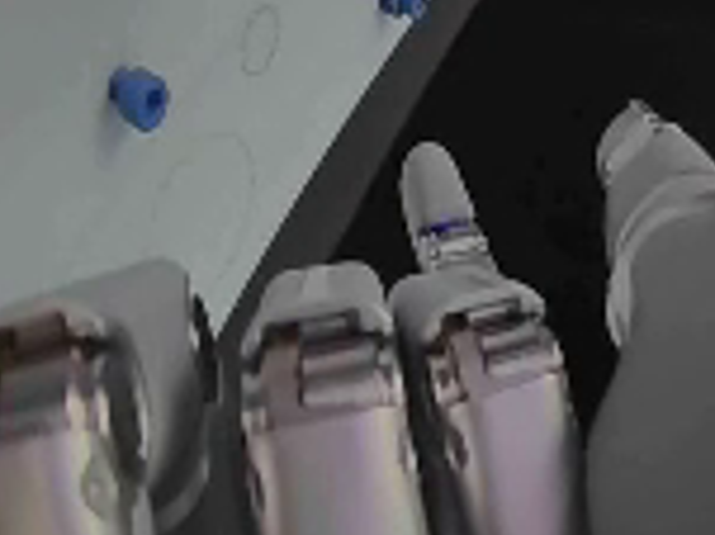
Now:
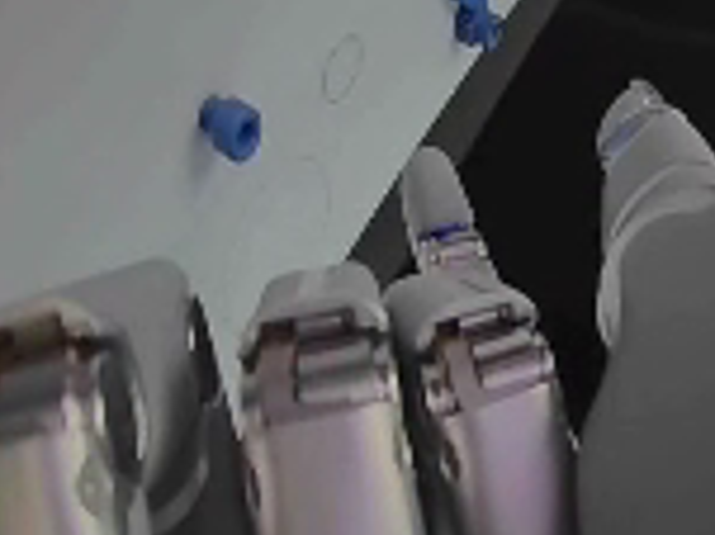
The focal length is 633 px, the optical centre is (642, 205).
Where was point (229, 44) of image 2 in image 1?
[133, 15]
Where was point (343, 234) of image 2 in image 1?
[270, 210]
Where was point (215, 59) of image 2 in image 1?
[120, 30]
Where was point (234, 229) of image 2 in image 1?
[153, 203]
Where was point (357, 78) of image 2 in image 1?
[277, 50]
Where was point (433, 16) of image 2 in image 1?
out of view
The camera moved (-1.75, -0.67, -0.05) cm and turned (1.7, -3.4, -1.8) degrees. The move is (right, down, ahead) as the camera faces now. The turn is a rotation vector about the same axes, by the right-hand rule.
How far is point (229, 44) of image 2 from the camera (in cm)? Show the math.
Same point in image 1: (133, 15)
Lens distortion: too large to triangulate
Depth by eye ≈ 14.8 cm
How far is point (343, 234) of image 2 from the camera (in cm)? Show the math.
Same point in image 1: (270, 210)
Lens distortion: too large to triangulate
Depth by eye ≈ 27.4 cm
